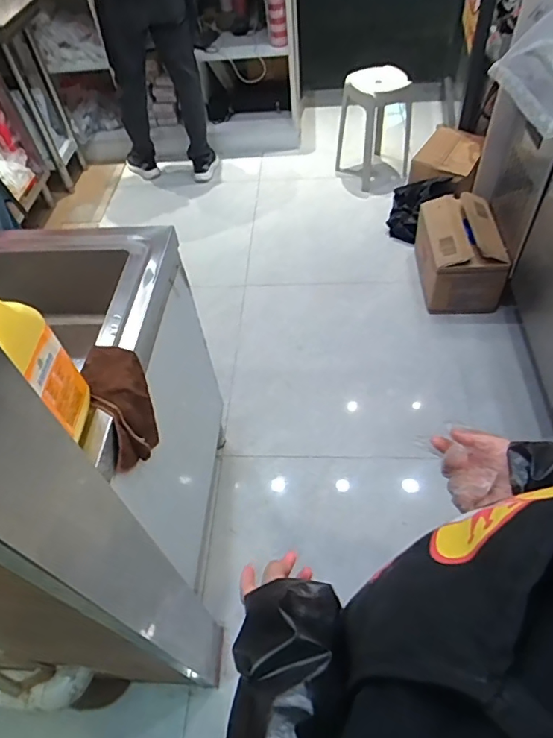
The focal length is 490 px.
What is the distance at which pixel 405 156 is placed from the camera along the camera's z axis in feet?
8.241

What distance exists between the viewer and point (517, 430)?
1.565m

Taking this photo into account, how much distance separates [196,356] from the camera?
144.9cm

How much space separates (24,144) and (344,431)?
1.951 meters

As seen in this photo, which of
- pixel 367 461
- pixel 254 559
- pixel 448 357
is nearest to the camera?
pixel 254 559

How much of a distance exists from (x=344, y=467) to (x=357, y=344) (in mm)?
495

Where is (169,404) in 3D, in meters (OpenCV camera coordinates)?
(-0.324, 0.107, 1.490)

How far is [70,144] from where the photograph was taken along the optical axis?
2.498 m

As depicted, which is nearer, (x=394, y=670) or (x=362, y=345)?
(x=394, y=670)

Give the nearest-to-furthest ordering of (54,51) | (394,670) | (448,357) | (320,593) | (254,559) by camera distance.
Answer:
(394,670)
(320,593)
(254,559)
(448,357)
(54,51)

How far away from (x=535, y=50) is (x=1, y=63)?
2047mm

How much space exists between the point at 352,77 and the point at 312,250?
75.7 cm

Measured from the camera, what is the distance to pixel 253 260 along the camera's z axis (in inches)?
82.64

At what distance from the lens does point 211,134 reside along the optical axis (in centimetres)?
251.4

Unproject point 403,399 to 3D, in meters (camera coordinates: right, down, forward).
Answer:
(0.437, 0.104, 1.693)

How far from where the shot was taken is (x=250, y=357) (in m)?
1.794

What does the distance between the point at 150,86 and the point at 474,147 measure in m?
1.603

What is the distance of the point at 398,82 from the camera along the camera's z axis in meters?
2.076

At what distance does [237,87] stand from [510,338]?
184.4cm

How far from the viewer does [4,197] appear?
1.392 metres

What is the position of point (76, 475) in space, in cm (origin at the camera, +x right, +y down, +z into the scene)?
(-20.8, 11.0, 51.1)

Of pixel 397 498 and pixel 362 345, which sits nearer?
pixel 397 498

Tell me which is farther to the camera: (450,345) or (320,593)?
(450,345)
